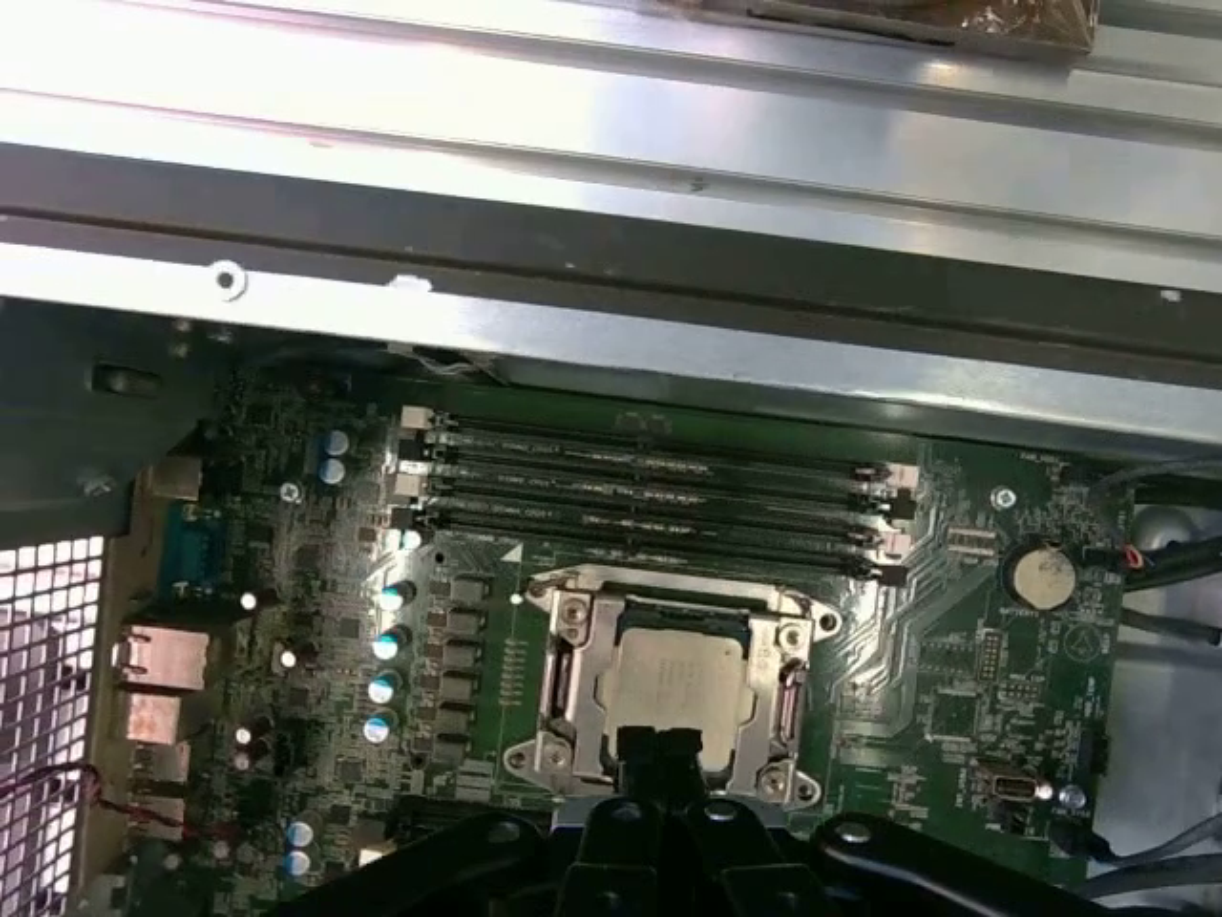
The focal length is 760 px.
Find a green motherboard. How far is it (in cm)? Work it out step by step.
Position in the image: (426, 543)
Edges: (211, 641), (1107, 689)
Size in the image = √((1107 - 211)² + (689 - 641)²) = 897 px
True size ≈ 28.3 cm
Distance from the camera = focal length · true size / size in the image = 760 · 28.3 / 897 = 24.0 cm
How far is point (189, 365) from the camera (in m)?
0.19
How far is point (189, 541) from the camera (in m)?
0.23
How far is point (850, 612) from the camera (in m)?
0.24
